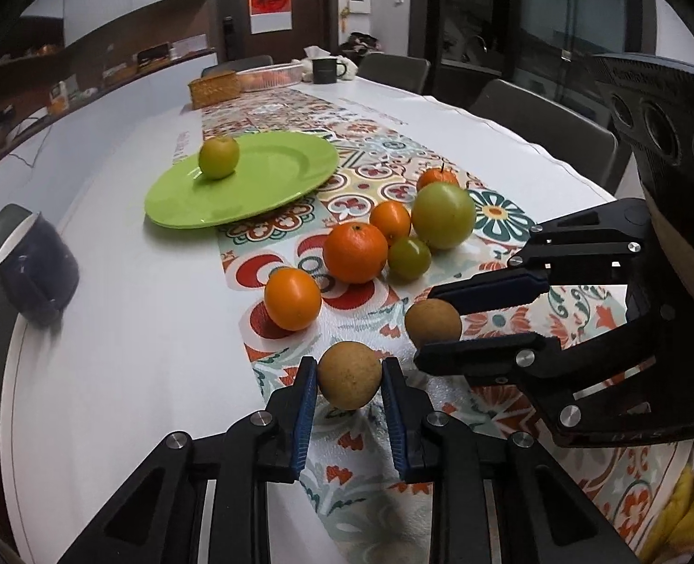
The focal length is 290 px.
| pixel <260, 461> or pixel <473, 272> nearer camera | pixel <260, 461> |
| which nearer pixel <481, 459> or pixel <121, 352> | pixel <481, 459> |
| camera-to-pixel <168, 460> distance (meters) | 0.054 |
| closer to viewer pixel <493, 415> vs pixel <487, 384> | pixel <487, 384> |
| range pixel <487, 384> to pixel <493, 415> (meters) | 0.045 |
